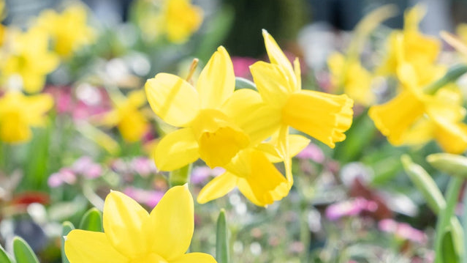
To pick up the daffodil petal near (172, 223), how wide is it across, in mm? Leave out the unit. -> 14
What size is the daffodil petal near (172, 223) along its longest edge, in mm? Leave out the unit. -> 23
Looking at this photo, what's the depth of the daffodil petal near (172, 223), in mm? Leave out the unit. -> 352
